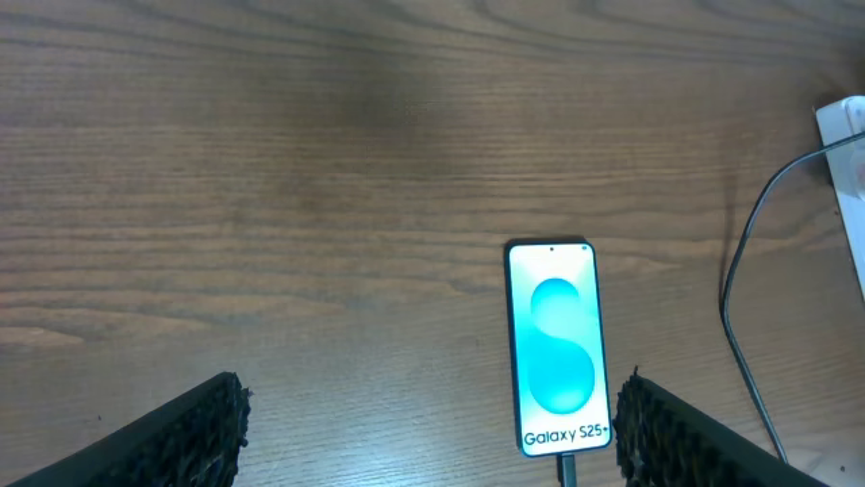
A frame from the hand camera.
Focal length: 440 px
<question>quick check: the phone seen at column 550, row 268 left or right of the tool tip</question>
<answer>Right.</answer>
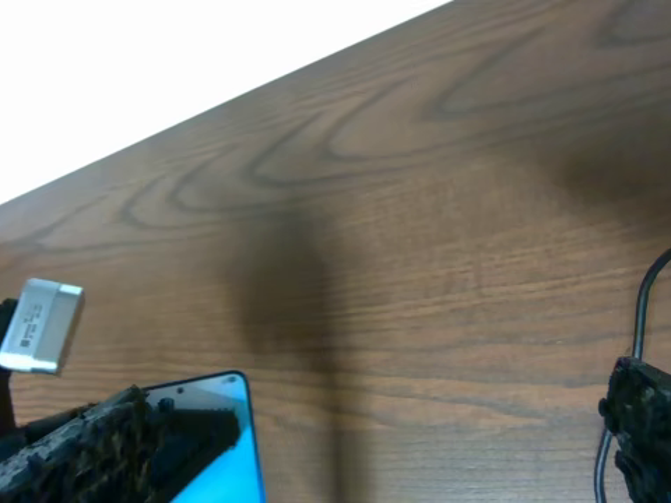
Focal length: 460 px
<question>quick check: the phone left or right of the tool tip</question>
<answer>Left.</answer>
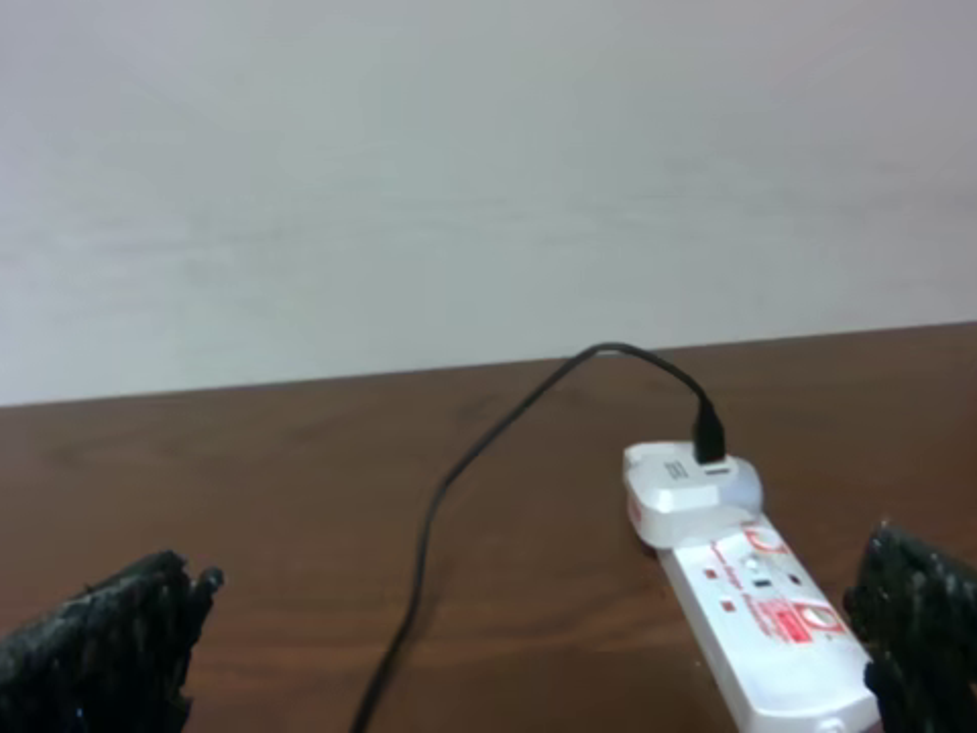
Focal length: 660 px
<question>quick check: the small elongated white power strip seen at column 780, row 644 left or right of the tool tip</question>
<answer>Right.</answer>
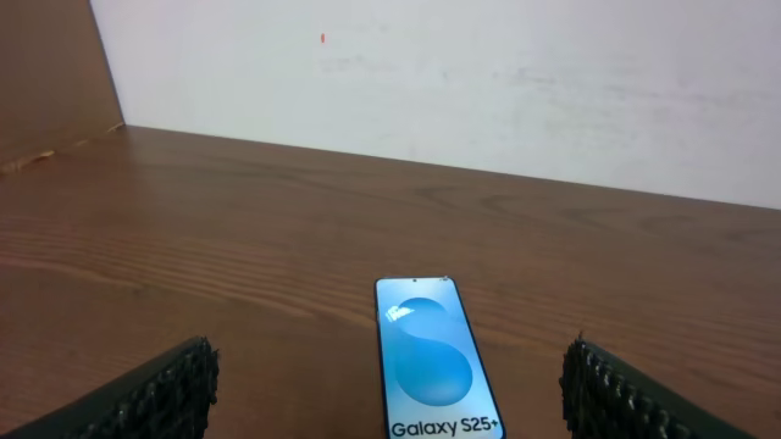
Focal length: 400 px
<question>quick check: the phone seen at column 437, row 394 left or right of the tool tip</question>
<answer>Right.</answer>
